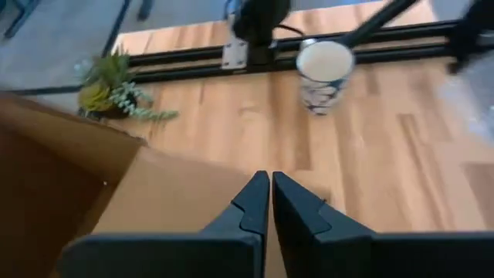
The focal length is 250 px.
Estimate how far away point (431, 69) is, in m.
0.455
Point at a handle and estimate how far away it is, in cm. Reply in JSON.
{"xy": [357, 35], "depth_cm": 43.1}
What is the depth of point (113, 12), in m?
2.085
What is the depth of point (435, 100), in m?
0.427
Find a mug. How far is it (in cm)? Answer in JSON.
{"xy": [325, 59], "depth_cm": 37.6}
